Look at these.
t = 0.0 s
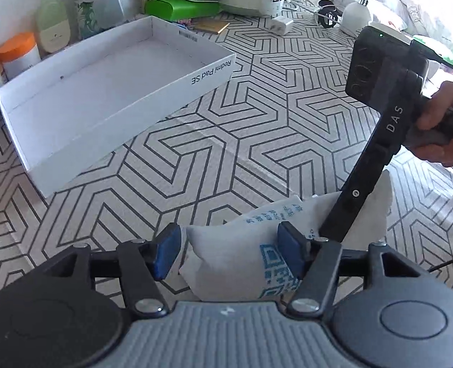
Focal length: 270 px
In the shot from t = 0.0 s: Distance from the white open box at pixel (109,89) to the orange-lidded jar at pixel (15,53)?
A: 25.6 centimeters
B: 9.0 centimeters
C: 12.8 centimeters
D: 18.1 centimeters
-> D
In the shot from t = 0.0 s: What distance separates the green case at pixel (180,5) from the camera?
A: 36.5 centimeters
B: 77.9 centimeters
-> A
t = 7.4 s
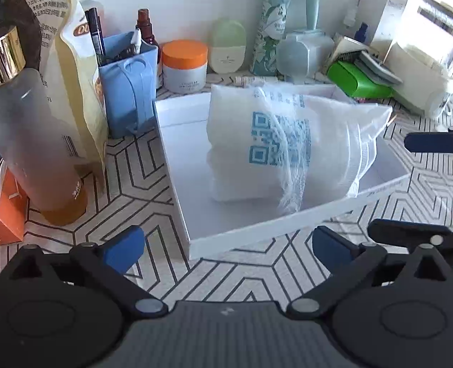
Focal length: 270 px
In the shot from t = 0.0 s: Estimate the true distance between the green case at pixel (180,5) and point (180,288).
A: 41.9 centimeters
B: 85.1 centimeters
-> A
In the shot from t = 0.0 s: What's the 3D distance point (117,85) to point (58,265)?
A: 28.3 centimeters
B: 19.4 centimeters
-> A
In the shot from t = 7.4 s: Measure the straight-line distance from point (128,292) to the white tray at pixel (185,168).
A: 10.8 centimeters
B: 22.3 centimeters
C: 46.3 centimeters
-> B
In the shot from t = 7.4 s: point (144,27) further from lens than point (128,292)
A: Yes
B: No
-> A
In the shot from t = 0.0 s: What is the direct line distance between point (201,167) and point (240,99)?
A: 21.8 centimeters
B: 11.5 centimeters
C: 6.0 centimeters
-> B
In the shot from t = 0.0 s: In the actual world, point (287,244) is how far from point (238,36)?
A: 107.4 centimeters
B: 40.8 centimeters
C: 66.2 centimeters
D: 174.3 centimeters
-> B
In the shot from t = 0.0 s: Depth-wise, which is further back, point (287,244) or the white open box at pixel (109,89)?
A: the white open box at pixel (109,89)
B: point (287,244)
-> A
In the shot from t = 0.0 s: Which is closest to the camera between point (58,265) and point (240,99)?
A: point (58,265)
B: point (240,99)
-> A
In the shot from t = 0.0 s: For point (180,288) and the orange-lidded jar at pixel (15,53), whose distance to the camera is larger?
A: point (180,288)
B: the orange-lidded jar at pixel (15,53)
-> B
